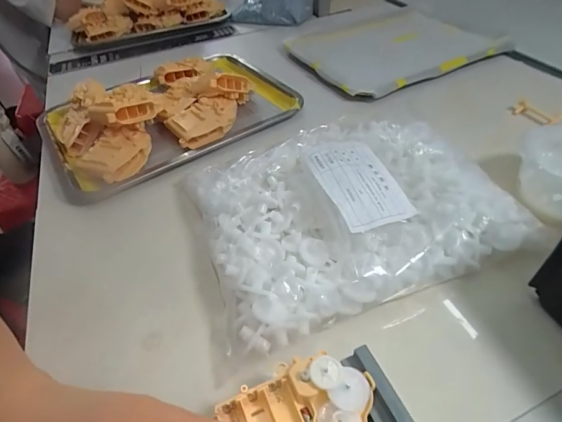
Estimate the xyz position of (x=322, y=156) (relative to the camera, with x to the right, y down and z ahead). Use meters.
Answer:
(0.040, -0.052, 0.338)

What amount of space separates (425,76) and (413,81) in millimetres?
24

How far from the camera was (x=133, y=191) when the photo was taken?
452mm

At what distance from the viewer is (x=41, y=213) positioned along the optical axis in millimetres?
432

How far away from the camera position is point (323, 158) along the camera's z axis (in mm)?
337

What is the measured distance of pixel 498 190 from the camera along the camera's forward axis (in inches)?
13.53

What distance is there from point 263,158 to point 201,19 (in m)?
0.598

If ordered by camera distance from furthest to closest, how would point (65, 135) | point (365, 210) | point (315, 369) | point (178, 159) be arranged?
1. point (65, 135)
2. point (178, 159)
3. point (365, 210)
4. point (315, 369)

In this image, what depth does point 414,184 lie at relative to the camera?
373 millimetres

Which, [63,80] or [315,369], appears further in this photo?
[63,80]

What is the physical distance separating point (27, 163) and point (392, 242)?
3.059 ft

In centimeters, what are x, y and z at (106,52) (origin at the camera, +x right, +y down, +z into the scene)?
(-36.6, -33.2, 74.4)

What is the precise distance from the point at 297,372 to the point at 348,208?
0.140 meters

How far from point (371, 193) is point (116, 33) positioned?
2.393 feet

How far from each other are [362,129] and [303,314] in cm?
25.1

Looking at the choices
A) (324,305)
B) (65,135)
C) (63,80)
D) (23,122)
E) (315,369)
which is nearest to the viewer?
(315,369)

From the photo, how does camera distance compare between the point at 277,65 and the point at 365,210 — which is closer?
the point at 365,210

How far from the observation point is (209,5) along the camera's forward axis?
32.85 inches

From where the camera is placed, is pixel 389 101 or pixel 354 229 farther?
pixel 389 101

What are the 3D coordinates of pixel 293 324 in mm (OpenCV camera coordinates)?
(10, 89, 277)

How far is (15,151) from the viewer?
863 mm

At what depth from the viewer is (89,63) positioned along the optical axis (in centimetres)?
73.1

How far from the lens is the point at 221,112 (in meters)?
0.502
